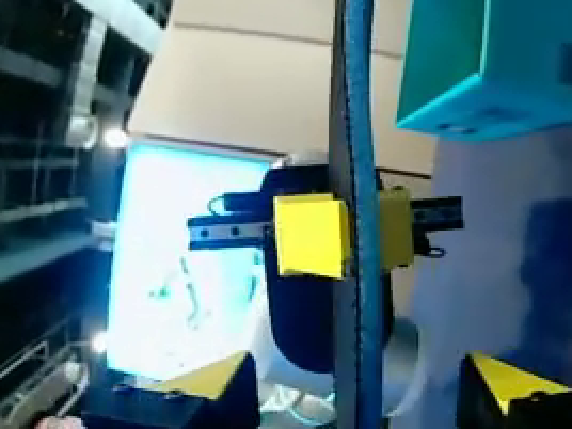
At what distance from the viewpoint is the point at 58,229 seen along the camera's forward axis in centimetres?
609.3

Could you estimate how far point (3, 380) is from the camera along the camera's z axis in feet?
16.45

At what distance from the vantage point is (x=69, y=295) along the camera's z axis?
20.695 ft

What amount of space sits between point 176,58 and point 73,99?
14.357ft

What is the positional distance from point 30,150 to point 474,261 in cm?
601.0

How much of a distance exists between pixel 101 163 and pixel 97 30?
1962 millimetres

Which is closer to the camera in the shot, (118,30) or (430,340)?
(430,340)

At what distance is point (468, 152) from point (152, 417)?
2.418ft

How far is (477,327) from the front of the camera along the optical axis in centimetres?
60.0

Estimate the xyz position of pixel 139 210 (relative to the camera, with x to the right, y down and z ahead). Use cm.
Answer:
(-64.4, -1.4, 190.4)

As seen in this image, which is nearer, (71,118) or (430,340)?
(430,340)

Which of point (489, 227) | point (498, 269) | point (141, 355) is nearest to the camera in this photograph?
point (498, 269)

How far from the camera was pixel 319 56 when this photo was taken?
214.9 cm

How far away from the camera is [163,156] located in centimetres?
189.9

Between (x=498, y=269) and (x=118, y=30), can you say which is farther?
(x=118, y=30)

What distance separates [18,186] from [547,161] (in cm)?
617.2

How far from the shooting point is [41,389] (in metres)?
5.60

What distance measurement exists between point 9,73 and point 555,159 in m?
5.73

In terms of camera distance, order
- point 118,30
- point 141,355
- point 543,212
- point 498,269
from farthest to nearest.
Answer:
1. point 118,30
2. point 141,355
3. point 498,269
4. point 543,212

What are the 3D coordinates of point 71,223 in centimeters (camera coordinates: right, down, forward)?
(-326.1, 15.9, 626.5)

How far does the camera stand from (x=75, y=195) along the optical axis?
633.0 centimetres

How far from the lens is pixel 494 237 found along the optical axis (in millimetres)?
585

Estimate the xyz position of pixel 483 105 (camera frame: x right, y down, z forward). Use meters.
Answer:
(0.206, -0.115, 0.431)
